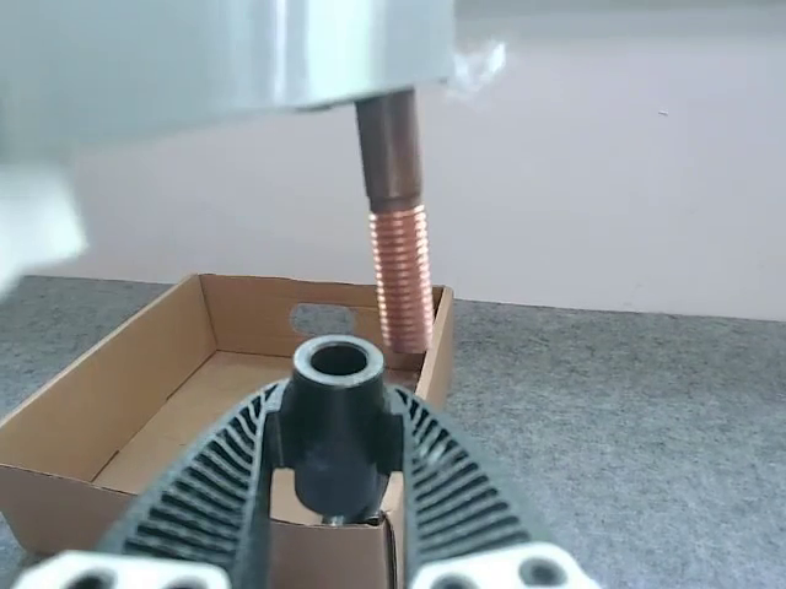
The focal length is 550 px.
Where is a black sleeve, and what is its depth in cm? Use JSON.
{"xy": [337, 417], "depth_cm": 10.7}
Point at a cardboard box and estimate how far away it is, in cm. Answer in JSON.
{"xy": [147, 392], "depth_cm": 34.2}
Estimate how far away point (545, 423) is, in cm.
33.0
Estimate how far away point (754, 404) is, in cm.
33.8
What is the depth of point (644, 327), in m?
0.422
